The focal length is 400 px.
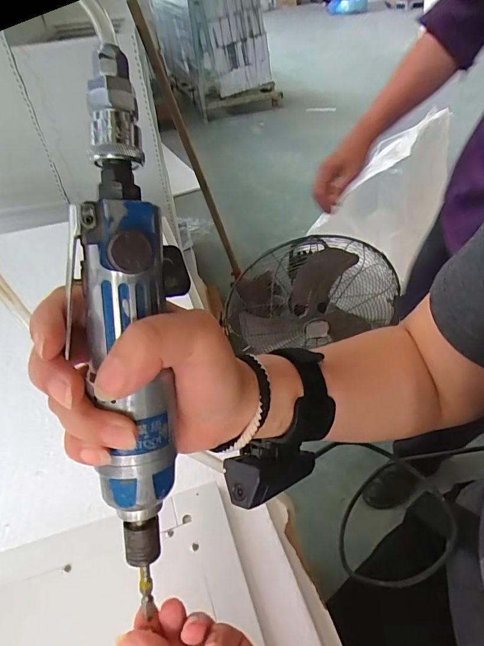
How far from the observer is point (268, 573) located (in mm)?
310

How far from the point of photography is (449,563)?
1.103 feet

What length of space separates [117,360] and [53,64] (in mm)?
989

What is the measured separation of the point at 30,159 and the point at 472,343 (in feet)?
3.70

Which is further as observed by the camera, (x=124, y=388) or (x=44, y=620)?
(x=44, y=620)

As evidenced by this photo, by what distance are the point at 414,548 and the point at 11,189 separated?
1.20m

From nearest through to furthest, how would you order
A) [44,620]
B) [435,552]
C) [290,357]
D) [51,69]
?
1. [290,357]
2. [44,620]
3. [435,552]
4. [51,69]

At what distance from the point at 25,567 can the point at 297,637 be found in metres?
0.21

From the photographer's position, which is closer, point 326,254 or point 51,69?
point 51,69

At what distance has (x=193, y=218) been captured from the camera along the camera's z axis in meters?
2.86

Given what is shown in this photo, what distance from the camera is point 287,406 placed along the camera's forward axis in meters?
0.25

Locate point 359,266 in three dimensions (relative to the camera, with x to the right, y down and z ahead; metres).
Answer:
(0.366, -0.175, 1.244)

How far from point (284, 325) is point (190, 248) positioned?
3.203ft

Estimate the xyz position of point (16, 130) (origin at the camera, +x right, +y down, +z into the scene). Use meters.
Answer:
(-0.549, -0.468, 0.977)

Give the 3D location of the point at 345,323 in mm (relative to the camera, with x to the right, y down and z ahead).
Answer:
(336, 1, 1301)

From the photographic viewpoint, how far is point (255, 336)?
51.07 inches

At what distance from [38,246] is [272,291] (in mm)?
905

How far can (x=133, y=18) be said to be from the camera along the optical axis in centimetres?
108.6

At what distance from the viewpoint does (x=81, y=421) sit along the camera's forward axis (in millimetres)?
173

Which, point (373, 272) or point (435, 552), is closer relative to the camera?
point (435, 552)

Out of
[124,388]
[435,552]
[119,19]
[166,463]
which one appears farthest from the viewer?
[119,19]

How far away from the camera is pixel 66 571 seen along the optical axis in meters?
0.31

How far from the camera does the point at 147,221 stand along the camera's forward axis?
17.7 cm
